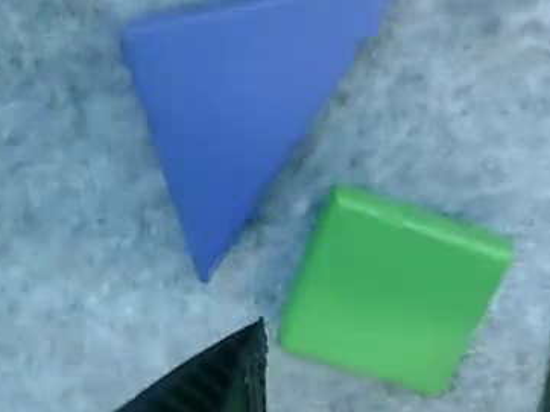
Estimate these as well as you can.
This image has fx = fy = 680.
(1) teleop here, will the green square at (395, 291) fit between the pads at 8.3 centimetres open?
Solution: Yes.
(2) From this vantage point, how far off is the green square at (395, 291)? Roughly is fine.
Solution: 13 centimetres.
